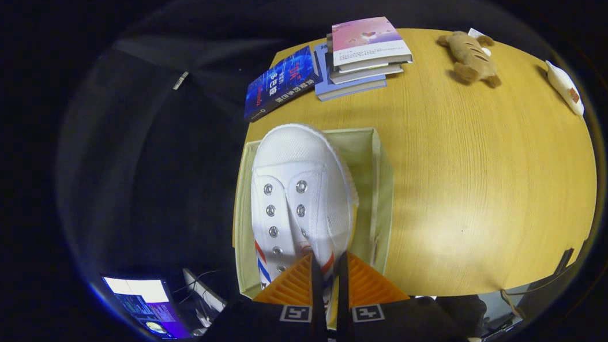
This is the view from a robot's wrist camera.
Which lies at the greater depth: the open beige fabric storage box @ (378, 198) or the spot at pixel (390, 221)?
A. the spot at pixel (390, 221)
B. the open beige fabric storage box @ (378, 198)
A
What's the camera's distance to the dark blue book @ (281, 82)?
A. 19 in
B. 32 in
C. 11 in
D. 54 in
A
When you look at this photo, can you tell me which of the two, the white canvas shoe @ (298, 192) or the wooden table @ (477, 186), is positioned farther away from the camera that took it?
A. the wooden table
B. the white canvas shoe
A
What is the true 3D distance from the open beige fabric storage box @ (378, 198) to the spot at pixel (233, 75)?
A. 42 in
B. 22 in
A
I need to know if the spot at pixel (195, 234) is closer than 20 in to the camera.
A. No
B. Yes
A
